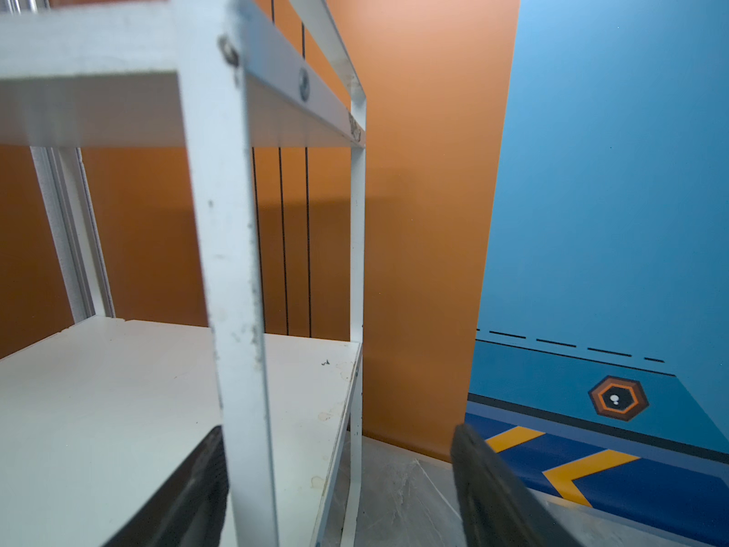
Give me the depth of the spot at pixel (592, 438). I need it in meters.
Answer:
approx. 0.340 m
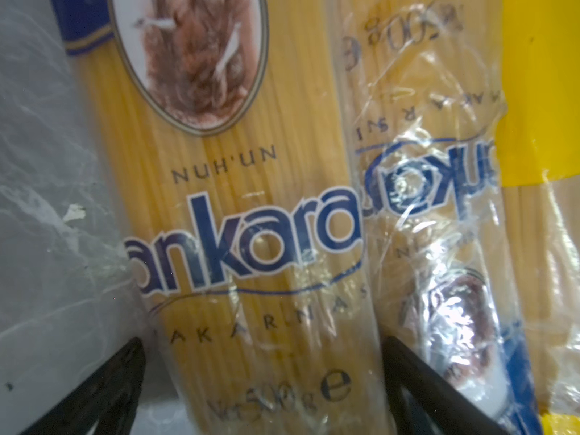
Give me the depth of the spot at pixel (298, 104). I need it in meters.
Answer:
approx. 0.064 m
